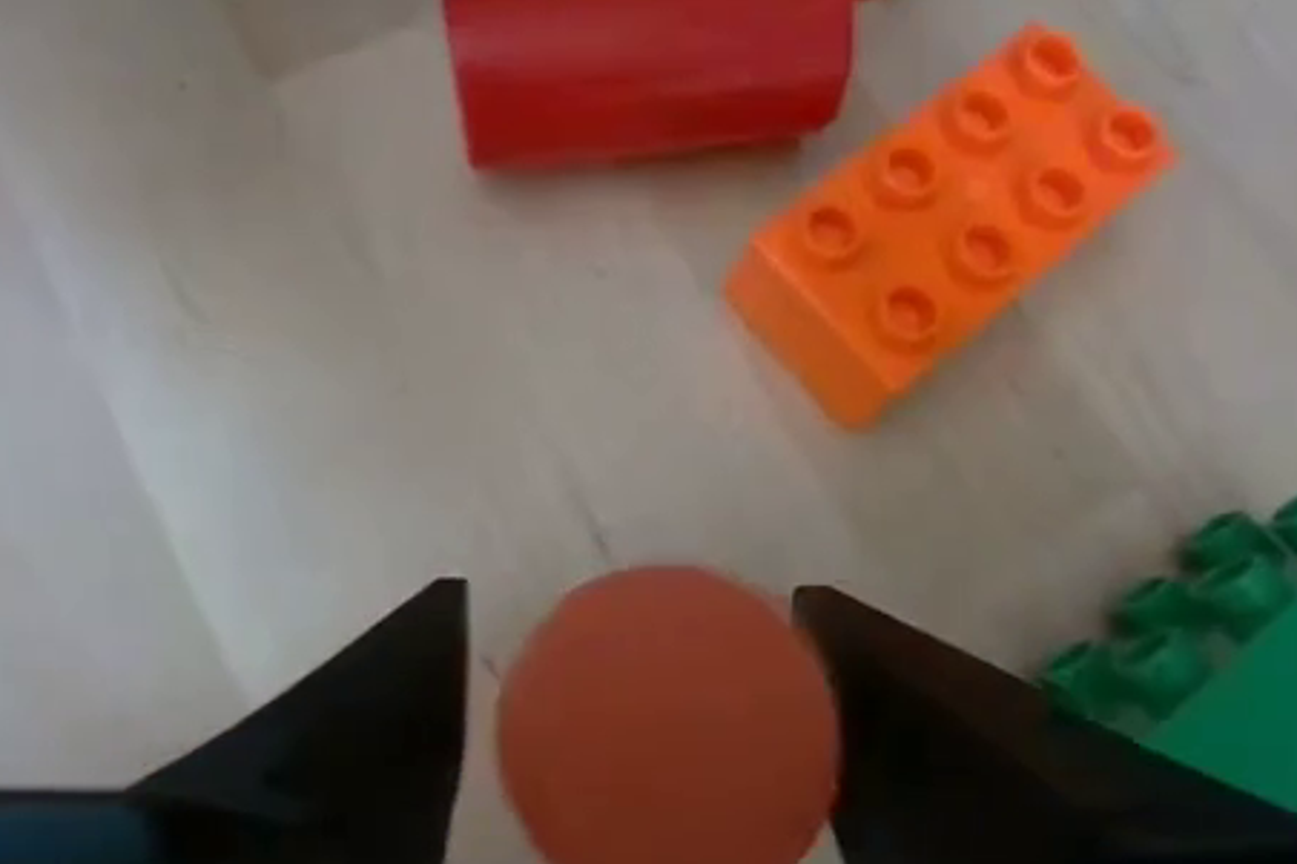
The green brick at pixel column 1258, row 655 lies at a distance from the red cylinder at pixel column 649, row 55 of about 11.2 centimetres.
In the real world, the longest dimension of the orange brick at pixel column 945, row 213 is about 6.5 centimetres.
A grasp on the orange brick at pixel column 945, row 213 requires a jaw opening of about 3.1 centimetres.
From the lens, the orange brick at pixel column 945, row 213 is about 13.7 centimetres away.
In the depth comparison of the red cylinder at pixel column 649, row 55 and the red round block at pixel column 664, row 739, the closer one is the red round block.
